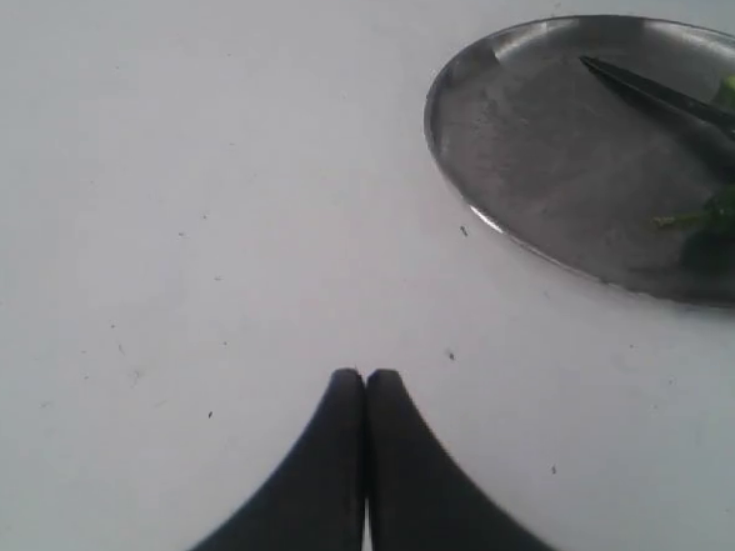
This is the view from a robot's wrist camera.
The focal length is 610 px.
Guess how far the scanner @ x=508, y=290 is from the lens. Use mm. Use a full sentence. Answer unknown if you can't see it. unknown
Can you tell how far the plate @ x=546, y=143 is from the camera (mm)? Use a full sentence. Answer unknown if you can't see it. The depth of the plate @ x=546, y=143 is 360 mm.
